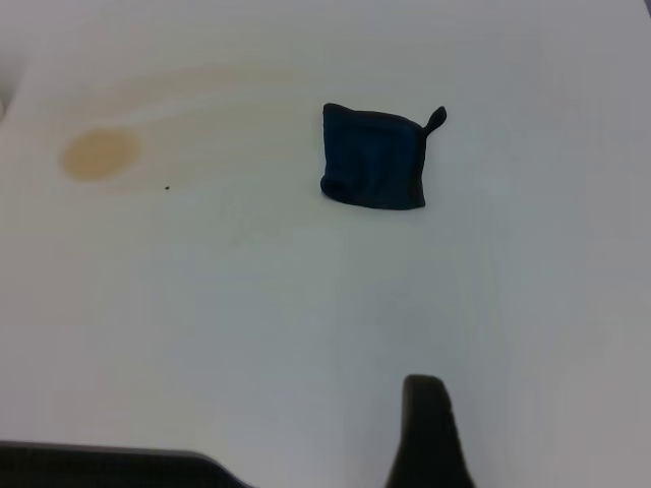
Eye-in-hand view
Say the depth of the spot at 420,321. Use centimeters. 51cm
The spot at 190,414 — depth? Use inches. 19in
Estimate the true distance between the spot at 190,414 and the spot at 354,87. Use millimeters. 379mm
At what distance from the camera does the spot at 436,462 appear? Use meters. 0.09m
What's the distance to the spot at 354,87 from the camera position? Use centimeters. 66cm
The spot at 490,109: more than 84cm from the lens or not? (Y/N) N
